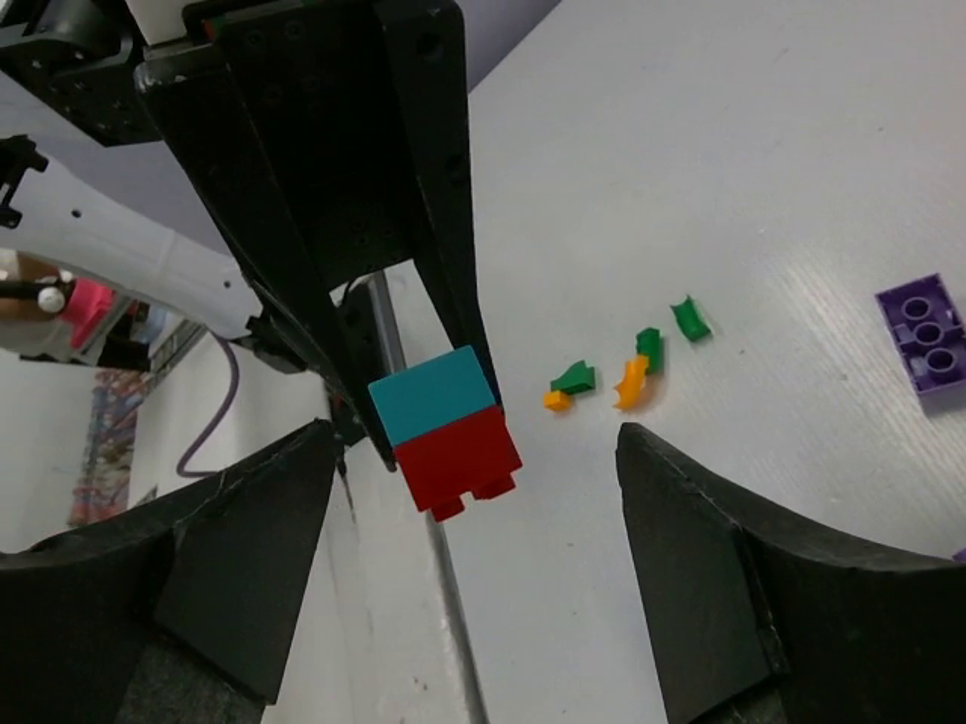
- In this wrist-cam shot, is the purple lego at x=924, y=320 on the left or the right side of the fingers? Answer in JSON.
- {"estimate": "right"}
- In this wrist-cam shot, is the teal-blue brick at x=441, y=391 on the left or the right side of the fingers? Answer in JSON.
- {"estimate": "left"}
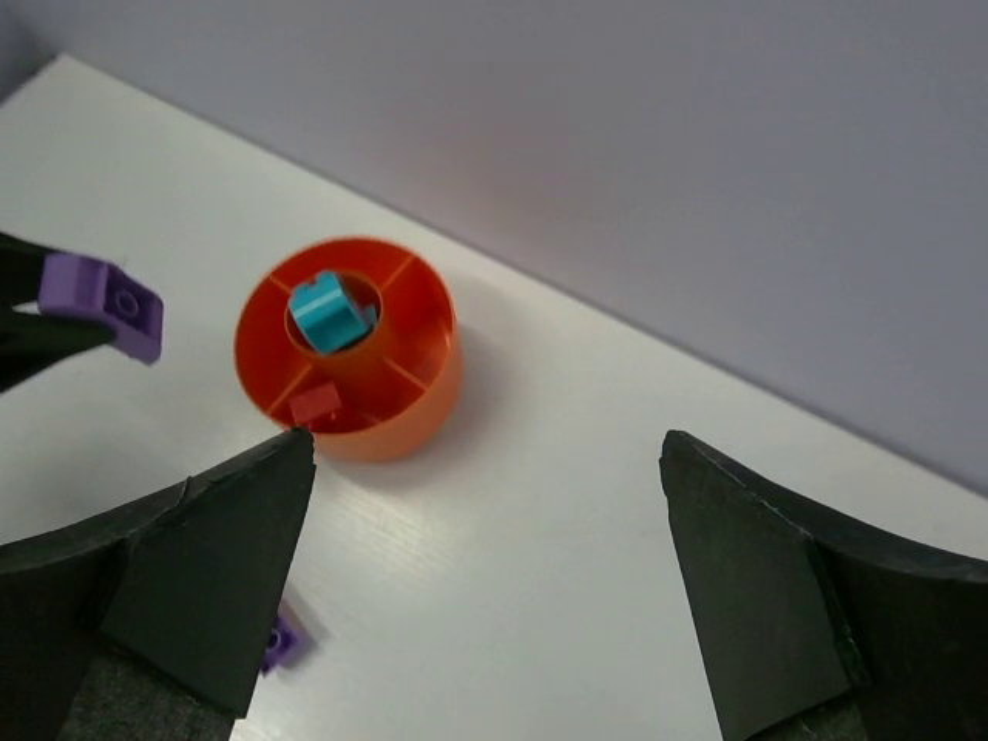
- In this wrist-cam shot, is the teal-blue lego at x=331, y=323 on the left or the right side of the fingers? Answer in JSON.
- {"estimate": "left"}
- In this wrist-cam shot, is the purple lego at x=84, y=286 on the left or the right side of the fingers? Answer in JSON.
- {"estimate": "left"}
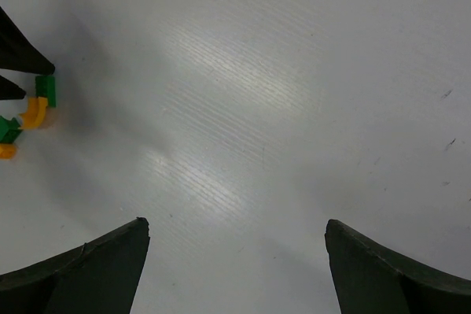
- In this wrist-cam shot, is the green lego at x=7, y=131 on the left or the right side of the fingers? Answer in JSON.
- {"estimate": "left"}
